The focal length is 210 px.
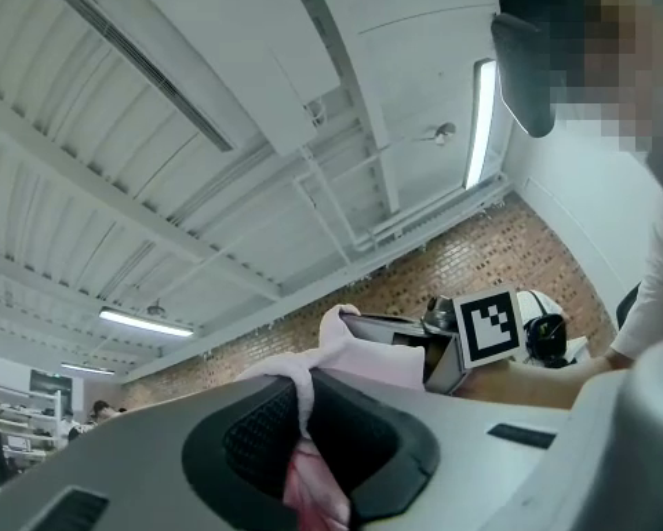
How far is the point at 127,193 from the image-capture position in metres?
1.026

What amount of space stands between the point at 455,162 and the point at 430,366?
2.479 meters

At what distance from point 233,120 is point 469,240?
96.82 inches

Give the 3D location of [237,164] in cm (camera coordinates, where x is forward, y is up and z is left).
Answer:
(127.2, 71.1, 64.5)

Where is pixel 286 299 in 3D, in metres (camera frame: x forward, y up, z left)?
(2.675, -0.460, 0.597)

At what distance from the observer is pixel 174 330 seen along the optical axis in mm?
2026

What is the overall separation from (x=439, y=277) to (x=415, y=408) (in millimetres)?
2341

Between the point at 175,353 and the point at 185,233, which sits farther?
the point at 175,353

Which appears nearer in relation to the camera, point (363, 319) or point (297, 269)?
point (363, 319)

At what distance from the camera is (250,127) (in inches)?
33.91

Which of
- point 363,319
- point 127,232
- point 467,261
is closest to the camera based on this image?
point 363,319

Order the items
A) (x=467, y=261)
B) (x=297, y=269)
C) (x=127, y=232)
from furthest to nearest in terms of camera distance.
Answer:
(x=297, y=269) > (x=467, y=261) > (x=127, y=232)

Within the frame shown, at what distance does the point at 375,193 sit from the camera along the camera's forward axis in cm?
201.9

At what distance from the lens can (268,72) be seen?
66.4 cm

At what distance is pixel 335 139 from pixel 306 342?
210.3 centimetres

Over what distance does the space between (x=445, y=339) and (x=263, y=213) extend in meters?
1.784

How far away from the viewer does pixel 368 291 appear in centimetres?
234.5

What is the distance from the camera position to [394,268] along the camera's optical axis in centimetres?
234.2

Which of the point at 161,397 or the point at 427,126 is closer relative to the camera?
the point at 427,126

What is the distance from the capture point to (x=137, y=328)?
2430 millimetres

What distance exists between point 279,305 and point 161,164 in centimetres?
208.9

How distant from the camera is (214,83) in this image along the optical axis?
2.047 ft

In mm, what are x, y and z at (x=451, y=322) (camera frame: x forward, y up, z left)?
(192, -56, -120)
